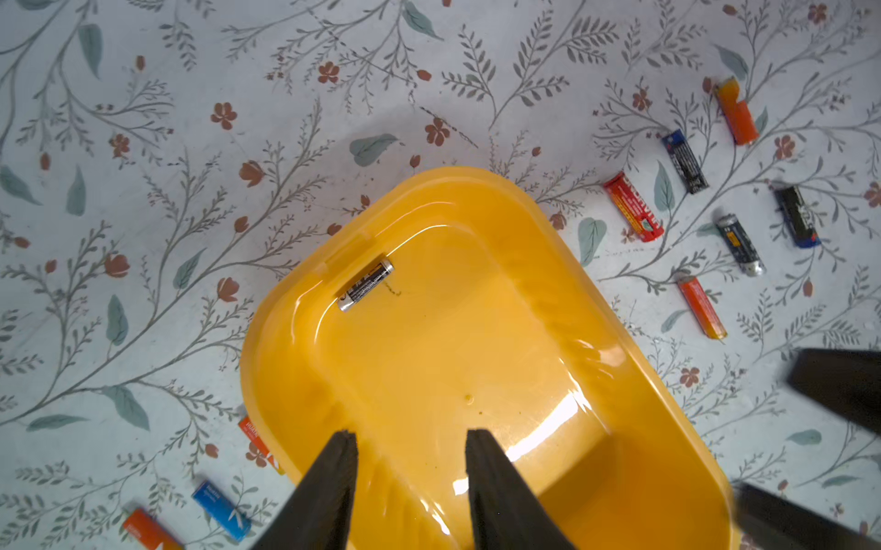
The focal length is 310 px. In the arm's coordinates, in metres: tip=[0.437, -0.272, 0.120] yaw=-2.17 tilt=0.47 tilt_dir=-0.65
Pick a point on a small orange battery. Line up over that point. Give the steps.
Small orange battery: at (695, 296)
Where the gripper would land: (417, 355)
Offset right in the picture: about 0.187 m
Offset up in the picture: about 0.035 m
Picture right, in the arm's axes = (cos(yaw), sin(yaw)) = (cos(-2.17), sin(-2.17)) = (-0.564, -0.826)
Picture up, in the arm's axes = (-sin(yaw), cos(yaw)) = (0.826, -0.564)
Move = offset right * picture right + offset up * picture up = 0.187 * (-0.564, -0.826) + 0.035 * (0.826, -0.564) = (-0.077, -0.174) m
Target = tip + move = (0.437, -0.272) + (-0.077, -0.174) = (0.360, -0.446) m
Length of the move = sqrt((-0.077)^2 + (-0.174)^2) = 0.190 m
Lined up to begin with (within 0.02 m)? 0.190 >= 0.02, so no
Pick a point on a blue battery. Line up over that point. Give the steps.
Blue battery: at (212, 501)
Where the gripper would land: (417, 355)
Offset right in the picture: about -0.132 m
Offset up in the picture: about -0.088 m
Picture right, in the arm's axes = (cos(yaw), sin(yaw)) = (cos(-2.17), sin(-2.17)) = (-0.564, -0.826)
Picture up, in the arm's axes = (-sin(yaw), cos(yaw)) = (0.826, -0.564)
Move = offset right * picture right + offset up * picture up = -0.132 * (-0.564, -0.826) + (-0.088) * (0.826, -0.564) = (0.002, 0.159) m
Target = tip + move = (0.437, -0.272) + (0.002, 0.159) = (0.439, -0.113) m
Length of the move = sqrt(0.002^2 + 0.159^2) = 0.159 m
Lined up to begin with (within 0.02 m)? 0.159 >= 0.02, so no
